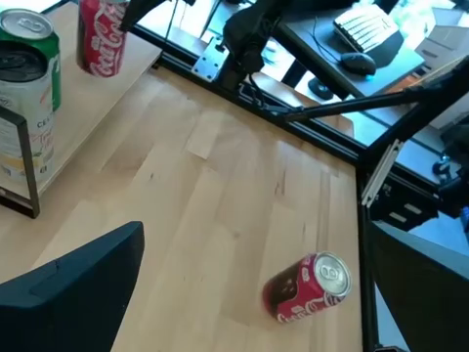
To back the gripper away from the white can located at column 11, row 67 along the image's horizontal axis, should it move left or right? Right.
From the camera's view, does the gripper sit left or right of the green can located at column 24, row 25? Right.
Hey, if I want the gripper to keep clear of the white can located at column 11, row 67, should it head down or up in the picture? Down.
would the gripper's fingertips end up beyond the green can located at column 24, row 25 after going 0.1m forward? Write 1 for yes and 0 for no. 0
Would 0.43m of travel straight ahead put the fingertips further forward than the white can located at column 11, row 67? Write 1 for yes and 0 for no. 1
